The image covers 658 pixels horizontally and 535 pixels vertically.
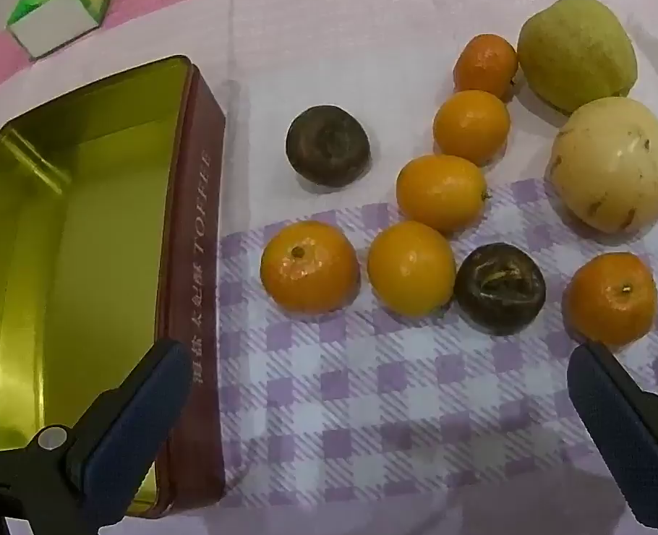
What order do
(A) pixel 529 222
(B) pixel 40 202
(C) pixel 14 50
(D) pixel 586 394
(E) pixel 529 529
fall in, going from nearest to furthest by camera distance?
(D) pixel 586 394, (E) pixel 529 529, (A) pixel 529 222, (B) pixel 40 202, (C) pixel 14 50

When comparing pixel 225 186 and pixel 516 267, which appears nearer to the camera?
pixel 516 267

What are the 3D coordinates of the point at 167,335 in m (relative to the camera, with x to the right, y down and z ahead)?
(-0.064, 0.028, 0.168)

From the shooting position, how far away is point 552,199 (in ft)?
0.653

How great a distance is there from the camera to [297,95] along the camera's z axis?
25.6 centimetres

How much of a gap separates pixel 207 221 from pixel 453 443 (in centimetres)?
15.8

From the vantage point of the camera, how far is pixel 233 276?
0.222 metres

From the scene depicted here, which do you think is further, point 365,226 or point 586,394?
point 365,226

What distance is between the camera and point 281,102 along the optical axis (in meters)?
0.257

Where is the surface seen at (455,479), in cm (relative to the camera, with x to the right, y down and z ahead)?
(5.0, 9.1, 16.7)

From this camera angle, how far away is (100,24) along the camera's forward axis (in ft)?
1.157

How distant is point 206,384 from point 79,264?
4.99 inches

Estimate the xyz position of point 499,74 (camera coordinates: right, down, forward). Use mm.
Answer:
(87, -98, 201)

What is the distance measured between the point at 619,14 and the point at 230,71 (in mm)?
284

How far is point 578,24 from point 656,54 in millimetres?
104

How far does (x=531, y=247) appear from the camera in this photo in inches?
7.63

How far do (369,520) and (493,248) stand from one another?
0.426 feet

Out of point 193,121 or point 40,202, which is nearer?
point 193,121

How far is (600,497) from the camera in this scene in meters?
0.148

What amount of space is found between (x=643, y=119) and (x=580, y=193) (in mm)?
47

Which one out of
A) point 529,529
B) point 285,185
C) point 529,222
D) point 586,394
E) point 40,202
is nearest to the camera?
point 586,394

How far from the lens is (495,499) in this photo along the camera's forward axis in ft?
0.525

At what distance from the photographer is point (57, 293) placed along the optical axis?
0.245 metres
